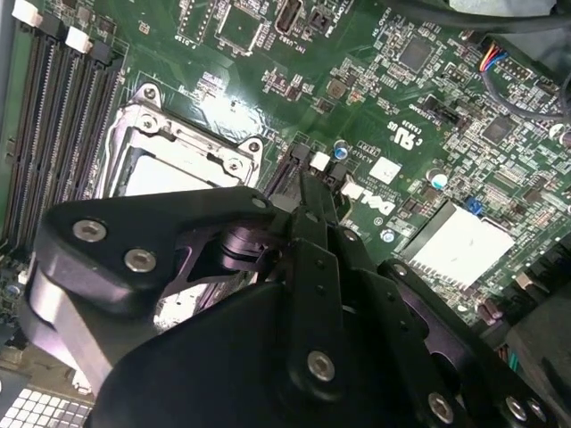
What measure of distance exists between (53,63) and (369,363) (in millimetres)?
180

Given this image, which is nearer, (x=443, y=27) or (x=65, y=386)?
(x=443, y=27)

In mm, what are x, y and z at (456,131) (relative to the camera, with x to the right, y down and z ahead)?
(86, -40, 176)

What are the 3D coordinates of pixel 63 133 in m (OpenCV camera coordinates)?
(-0.112, -0.040, 0.178)

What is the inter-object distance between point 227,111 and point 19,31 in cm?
9.6

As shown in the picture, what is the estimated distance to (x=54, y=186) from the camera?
19.5 cm

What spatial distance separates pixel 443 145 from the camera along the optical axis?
0.180 meters

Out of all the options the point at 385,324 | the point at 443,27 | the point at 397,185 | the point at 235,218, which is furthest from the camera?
the point at 397,185

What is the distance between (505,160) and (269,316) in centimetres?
16.5

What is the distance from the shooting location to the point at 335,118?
0.570 feet

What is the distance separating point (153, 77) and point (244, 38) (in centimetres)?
4.7

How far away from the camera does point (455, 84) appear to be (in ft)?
0.540

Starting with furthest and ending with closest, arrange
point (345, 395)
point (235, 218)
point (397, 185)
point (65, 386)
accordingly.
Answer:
point (65, 386) → point (397, 185) → point (235, 218) → point (345, 395)

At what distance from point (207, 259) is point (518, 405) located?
0.090m

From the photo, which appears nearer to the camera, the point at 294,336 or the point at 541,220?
the point at 294,336

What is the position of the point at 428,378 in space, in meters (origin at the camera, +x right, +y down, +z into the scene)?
(0.030, 0.035, 0.073)

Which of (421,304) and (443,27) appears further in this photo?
(443,27)

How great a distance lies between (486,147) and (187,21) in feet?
0.514

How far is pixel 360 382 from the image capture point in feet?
0.239

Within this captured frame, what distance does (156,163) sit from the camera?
0.180 meters

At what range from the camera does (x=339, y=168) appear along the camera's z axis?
167 mm

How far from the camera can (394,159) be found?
0.604 feet

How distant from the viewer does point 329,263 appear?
0.100 m
